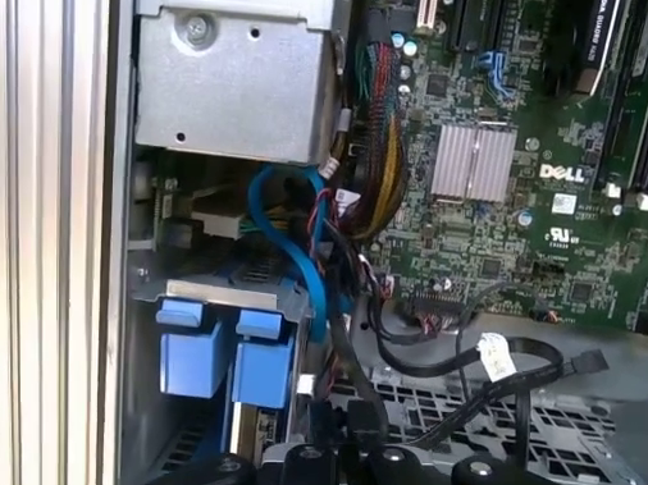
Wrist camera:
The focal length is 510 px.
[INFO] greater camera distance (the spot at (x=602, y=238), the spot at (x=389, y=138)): the spot at (x=602, y=238)
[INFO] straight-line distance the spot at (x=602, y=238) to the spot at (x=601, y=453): 12.6 centimetres
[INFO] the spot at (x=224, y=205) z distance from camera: 25.4 centimetres
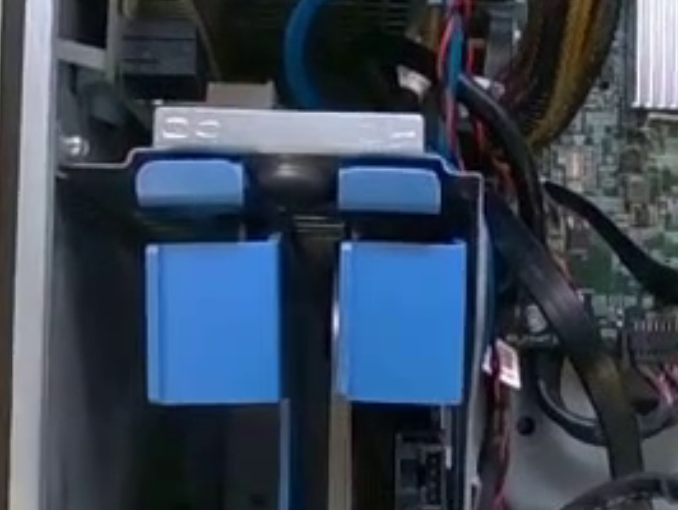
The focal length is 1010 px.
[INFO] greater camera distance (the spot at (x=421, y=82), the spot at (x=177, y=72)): the spot at (x=421, y=82)
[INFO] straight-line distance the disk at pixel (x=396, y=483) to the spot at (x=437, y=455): 0.8 centimetres
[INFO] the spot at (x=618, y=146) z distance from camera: 30.3 centimetres
